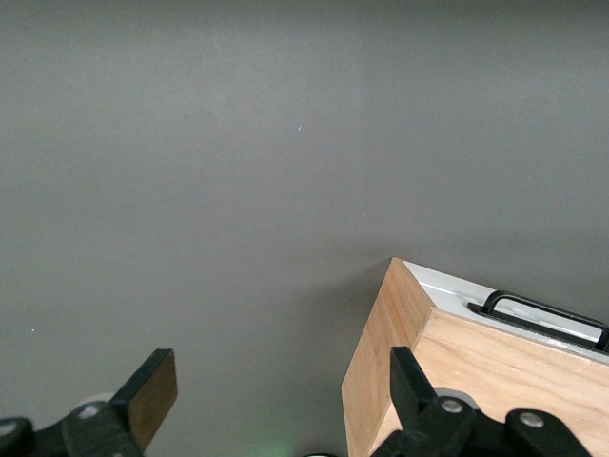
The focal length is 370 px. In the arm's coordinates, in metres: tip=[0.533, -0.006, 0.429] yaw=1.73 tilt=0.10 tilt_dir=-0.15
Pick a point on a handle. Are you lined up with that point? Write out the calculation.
Handle: pixel (498, 295)
Going straight down, the gripper lands at: (309, 220)
Error right in the image ≈ 0.234 m
Error up in the image ≈ -0.072 m
Image right, in the arm's axes = (cos(yaw), sin(yaw)) = (cos(1.73), sin(1.73)) = (-0.159, 0.987)
Image up, in the arm's axes = (-sin(yaw), cos(yaw)) = (-0.987, -0.159)
Move = error right * image right + error up * image up = 0.234 * (-0.159, 0.987) + (-0.072) * (-0.987, -0.159) = (0.034, 0.242) m
New position = tip + move = (0.533, -0.006) + (0.034, 0.242) = (0.567, 0.236) m
Distance to move = sqrt(0.034^2 + 0.242^2) = 0.244 m
Lined up (within 0.02 m)? 0.244 >= 0.02, so no
